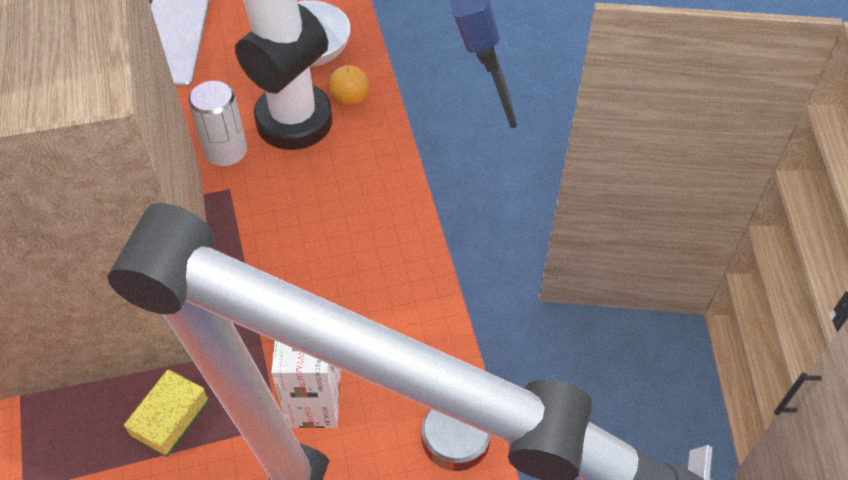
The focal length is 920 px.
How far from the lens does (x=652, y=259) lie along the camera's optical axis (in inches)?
75.88

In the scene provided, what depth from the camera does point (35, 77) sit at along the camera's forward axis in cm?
86.4

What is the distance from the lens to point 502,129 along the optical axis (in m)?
2.413

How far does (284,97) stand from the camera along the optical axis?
1.351 meters

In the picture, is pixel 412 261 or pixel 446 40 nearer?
pixel 412 261

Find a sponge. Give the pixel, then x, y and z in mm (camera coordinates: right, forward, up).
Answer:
(166,413), at (-314, 1118, -211)

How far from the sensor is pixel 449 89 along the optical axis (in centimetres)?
249.8

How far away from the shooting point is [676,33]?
4.703 ft

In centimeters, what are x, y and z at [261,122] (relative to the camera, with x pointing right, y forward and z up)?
(-24.8, 139.9, 17.9)

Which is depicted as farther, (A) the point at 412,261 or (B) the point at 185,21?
(B) the point at 185,21

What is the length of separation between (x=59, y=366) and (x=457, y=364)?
668 millimetres

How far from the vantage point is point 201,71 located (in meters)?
1.513

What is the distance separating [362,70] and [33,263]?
697 mm

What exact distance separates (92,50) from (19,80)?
0.072m

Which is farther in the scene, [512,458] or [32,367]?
[32,367]

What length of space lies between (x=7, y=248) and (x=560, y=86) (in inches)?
71.17

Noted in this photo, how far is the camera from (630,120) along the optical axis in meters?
1.599

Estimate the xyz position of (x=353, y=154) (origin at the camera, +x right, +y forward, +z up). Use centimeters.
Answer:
(-10.8, 140.8, 13.1)
